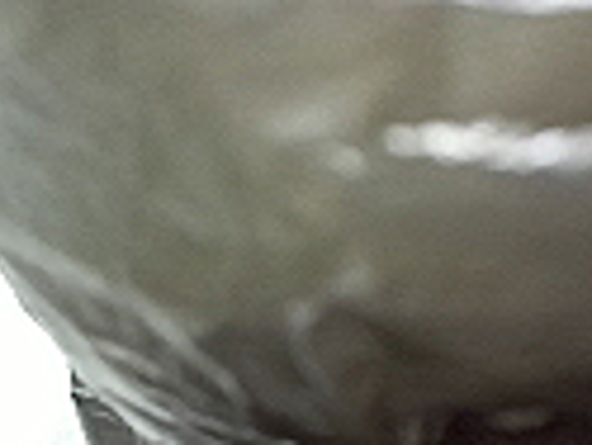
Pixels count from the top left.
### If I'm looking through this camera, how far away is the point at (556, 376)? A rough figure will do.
7 centimetres

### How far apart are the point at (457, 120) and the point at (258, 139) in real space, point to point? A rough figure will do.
4 centimetres

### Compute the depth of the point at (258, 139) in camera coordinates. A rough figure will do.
8 centimetres

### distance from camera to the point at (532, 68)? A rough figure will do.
7 centimetres

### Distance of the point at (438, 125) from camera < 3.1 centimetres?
No

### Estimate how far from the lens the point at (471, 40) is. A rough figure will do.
7 centimetres

